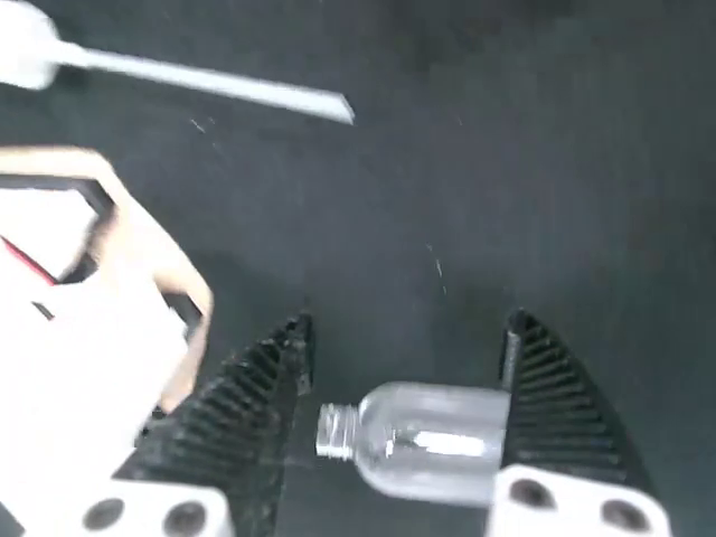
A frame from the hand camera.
**How far does the spot at 71,86 lie from the point of view of this shot?**
About 16 centimetres

**What's the camera's distance to the spot at 434,165?**
About 17 centimetres

**Need depth of the spot at 196,34 from the camera.**
About 15 centimetres

